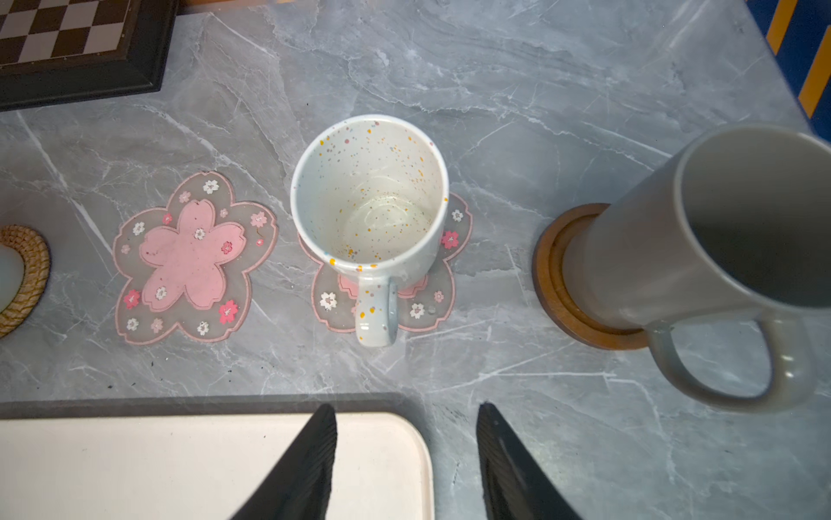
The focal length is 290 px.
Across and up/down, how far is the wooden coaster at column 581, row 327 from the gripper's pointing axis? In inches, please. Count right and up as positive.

[5.2, -2.2]

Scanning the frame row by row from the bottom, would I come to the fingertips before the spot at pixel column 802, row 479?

no

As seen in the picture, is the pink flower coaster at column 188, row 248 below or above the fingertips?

above

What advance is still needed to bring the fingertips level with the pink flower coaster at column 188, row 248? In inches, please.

7.1

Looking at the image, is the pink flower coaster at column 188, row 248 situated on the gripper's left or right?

left

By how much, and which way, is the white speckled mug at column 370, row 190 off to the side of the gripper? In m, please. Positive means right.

-0.026

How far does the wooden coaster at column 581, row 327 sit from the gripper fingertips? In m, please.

0.179

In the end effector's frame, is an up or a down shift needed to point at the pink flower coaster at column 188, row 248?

down

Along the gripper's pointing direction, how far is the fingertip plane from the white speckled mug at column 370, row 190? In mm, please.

179

